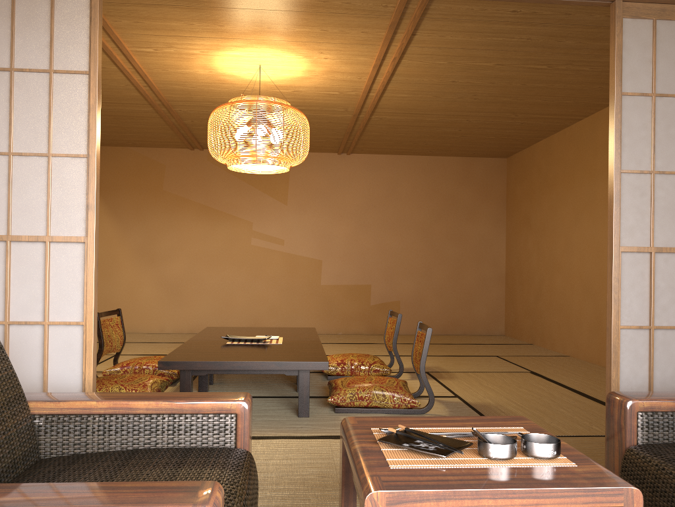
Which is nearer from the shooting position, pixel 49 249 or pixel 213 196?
pixel 49 249

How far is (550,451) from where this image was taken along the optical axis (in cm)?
126

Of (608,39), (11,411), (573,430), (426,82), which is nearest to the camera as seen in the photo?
(11,411)

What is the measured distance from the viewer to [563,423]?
3507 millimetres

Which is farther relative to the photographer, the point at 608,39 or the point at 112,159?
the point at 112,159

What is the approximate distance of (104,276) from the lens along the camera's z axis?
308 inches

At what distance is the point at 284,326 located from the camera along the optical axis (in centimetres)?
801

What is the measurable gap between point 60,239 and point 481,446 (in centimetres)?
158

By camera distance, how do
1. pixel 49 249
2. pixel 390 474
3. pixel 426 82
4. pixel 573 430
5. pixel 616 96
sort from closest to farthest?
pixel 390 474, pixel 49 249, pixel 616 96, pixel 573 430, pixel 426 82

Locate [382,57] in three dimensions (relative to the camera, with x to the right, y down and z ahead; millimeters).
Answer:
(335, -1540, 4331)

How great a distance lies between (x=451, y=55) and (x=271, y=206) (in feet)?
13.5

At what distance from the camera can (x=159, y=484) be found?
1022 millimetres

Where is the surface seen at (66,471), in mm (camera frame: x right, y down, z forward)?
(-672, 510, 1447)

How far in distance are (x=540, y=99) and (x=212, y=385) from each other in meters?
3.87

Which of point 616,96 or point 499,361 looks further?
point 499,361

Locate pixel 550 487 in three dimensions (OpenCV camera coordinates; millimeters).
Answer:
(404, 422, 1111)

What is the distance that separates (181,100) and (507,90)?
3030 millimetres

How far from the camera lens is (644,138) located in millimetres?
3277

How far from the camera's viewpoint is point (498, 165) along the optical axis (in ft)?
27.1

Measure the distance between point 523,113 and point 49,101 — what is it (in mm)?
4923

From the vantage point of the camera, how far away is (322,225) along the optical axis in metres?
8.06

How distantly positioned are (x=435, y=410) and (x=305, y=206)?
4729mm

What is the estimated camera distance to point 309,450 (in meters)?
2.92
